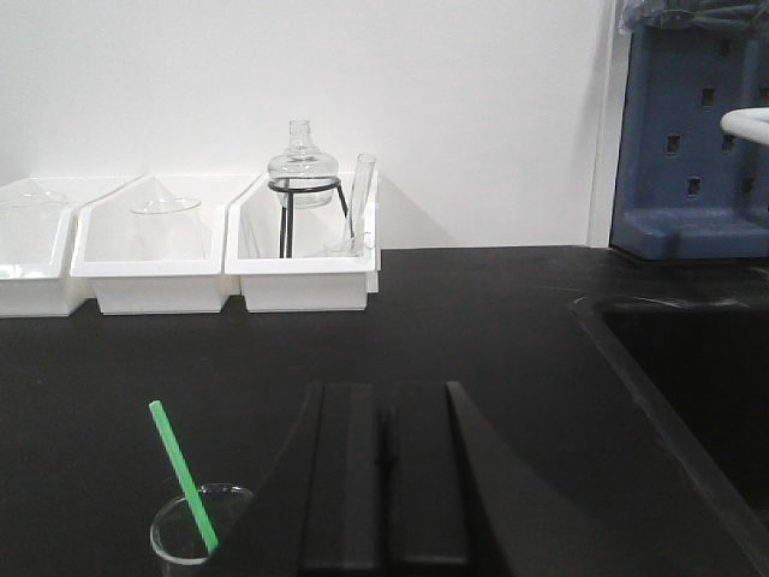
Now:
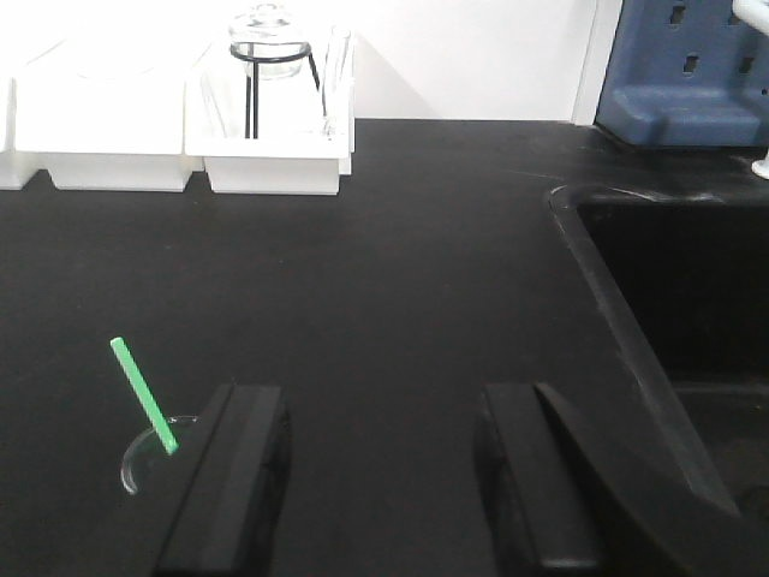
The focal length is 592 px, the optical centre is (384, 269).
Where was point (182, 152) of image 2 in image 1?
[220, 272]
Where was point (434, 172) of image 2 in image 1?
[458, 289]
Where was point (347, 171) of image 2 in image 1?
[375, 289]
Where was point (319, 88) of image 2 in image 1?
[347, 214]
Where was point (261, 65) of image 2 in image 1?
[295, 195]
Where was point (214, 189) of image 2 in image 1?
[249, 309]
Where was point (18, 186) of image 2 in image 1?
[67, 313]
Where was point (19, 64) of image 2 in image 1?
[81, 204]
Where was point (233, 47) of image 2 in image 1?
[271, 182]
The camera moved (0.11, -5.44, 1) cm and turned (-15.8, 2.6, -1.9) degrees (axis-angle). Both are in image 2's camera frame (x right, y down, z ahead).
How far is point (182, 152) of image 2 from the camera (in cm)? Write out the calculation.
In image 1: (220, 272)
Lens distortion: small
Corrected for the turn = (220, 272) rotated by (15.8, -2.6, 1.9) degrees = (186, 97)
Parallax in y = 97 − 152 = -55 px
Pixels from centre = 97 − 269 = -172 px
Depth = (focal length × move down − pixels from centre × move ahead) ÷ parallax = (592 × (-5.44) − (-172) × 1) ÷ (-55) = (-3220.48 − (-172)) ÷ (-55) = -3048.48 ÷ (-55) = 55.4 cm
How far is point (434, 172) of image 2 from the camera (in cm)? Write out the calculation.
In image 1: (458, 289)
Lens distortion: small
Corrected for the turn = (458, 289) rotated by (15.8, -2.6, 1.9) degrees = (434, 125)
Parallax in y = 125 − 172 = -47 px
Pixels from centre = 125 − 269 = -144 px
Depth = (focal length × move down − pixels from centre × move ahead) ÷ parallax = (592 × (-5.44) − (-144) × 1) ÷ (-47) = (-3220.48 − (-144)) ÷ (-47) = -3076.48 ÷ (-47) = 65.5 cm
